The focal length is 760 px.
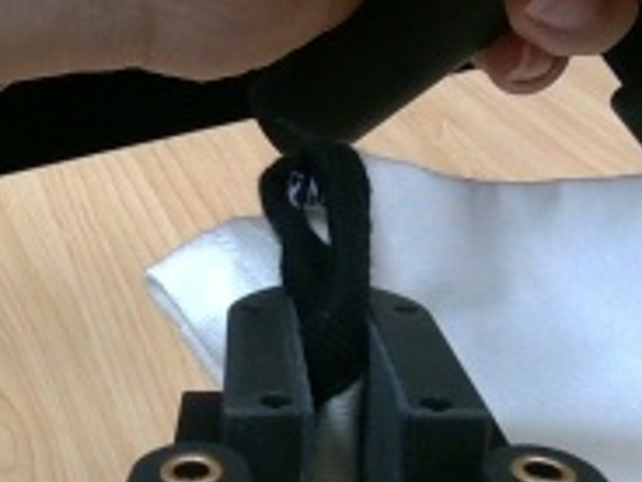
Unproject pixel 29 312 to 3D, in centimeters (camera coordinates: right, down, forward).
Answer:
(-13.4, 3.3, 33.6)

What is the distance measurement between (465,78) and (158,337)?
30.0cm

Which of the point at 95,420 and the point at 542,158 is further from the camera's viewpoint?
the point at 542,158

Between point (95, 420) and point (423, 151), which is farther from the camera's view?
point (423, 151)

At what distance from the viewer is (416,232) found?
0.118 meters

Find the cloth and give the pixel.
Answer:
(629,316)

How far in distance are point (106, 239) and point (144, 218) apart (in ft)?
0.082

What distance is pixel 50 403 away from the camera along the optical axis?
0.972 feet

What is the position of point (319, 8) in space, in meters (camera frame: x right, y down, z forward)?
(-0.001, -0.033, 0.113)

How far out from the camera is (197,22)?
10.1 centimetres

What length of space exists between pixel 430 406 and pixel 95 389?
25.6 cm

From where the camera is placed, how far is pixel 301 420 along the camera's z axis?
2.81 inches

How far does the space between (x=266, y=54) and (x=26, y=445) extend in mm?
225

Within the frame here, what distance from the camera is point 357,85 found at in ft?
0.482

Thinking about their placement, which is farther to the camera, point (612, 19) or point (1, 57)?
point (612, 19)

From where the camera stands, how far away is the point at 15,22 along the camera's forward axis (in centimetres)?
9.3

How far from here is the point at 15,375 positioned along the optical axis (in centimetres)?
30.7

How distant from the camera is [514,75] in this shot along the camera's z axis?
0.145 m
